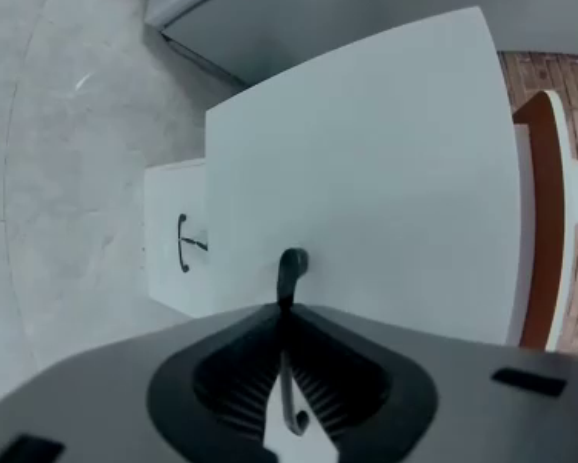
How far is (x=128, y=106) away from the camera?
41.7 cm

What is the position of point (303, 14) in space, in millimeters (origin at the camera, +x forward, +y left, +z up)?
(407, -39, 509)

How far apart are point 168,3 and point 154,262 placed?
58.6cm

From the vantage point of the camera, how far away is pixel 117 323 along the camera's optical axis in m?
0.448

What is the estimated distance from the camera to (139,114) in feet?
1.456

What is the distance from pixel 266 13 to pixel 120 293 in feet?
2.404

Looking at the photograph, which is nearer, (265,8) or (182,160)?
(265,8)

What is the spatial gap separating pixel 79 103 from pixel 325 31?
615mm

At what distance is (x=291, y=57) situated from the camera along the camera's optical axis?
1.959ft

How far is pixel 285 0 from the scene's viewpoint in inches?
14.17

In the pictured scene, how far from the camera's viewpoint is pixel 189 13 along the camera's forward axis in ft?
1.198

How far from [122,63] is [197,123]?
10.47 inches

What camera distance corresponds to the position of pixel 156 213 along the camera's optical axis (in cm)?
47.0

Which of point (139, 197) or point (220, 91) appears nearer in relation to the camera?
point (139, 197)

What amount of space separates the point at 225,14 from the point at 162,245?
1.823 feet

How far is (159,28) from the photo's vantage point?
39.8cm

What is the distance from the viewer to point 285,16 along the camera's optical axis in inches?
16.16

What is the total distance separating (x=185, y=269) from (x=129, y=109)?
1.274ft

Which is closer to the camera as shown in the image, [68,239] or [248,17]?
[68,239]

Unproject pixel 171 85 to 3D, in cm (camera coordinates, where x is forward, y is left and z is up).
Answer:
(50.5, 32.0, 38.7)

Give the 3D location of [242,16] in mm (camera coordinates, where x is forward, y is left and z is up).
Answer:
(399, 109, 501)
